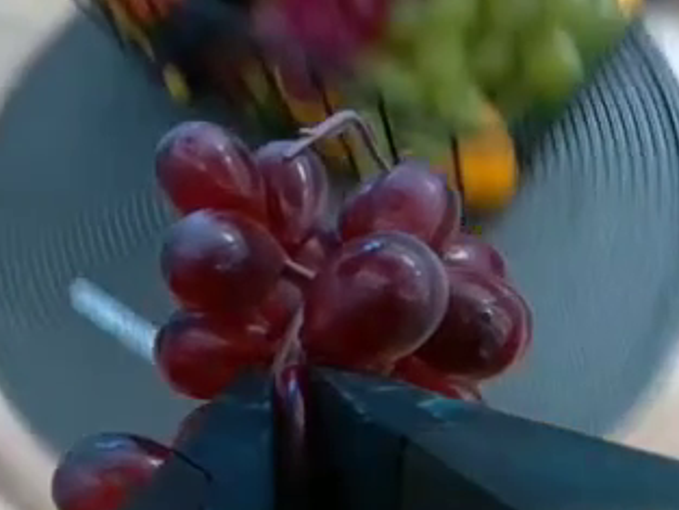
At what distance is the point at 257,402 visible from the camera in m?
0.087

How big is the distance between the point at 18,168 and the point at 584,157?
11.75 inches

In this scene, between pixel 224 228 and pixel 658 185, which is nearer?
pixel 224 228

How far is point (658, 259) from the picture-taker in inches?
13.24

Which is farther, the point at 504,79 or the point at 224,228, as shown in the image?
the point at 504,79

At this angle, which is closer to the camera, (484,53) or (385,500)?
(385,500)

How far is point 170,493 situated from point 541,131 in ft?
1.101

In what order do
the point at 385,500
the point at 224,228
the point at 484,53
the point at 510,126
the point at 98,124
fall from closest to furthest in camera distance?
1. the point at 385,500
2. the point at 224,228
3. the point at 484,53
4. the point at 510,126
5. the point at 98,124

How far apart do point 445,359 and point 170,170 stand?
6.4 cm

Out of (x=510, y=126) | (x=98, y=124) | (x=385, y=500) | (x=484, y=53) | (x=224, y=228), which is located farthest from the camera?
(x=98, y=124)

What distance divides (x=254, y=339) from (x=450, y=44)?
0.173m

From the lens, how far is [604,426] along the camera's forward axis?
306 mm

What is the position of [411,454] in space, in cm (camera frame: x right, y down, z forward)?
(0.6, 1.8, 6.4)

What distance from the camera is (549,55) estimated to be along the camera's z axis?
10.55 inches

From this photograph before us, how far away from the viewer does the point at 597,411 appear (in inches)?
12.18

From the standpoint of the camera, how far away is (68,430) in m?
0.313

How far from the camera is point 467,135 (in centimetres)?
29.1

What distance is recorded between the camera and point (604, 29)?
0.887 feet

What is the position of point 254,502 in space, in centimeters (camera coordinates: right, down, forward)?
(-0.8, 2.2, 6.2)

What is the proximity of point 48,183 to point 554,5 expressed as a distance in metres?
0.265

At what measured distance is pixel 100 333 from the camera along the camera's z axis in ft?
1.095

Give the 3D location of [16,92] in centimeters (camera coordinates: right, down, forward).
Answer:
(-19.7, -10.0, 40.4)

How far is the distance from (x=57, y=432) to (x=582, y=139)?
28.8cm
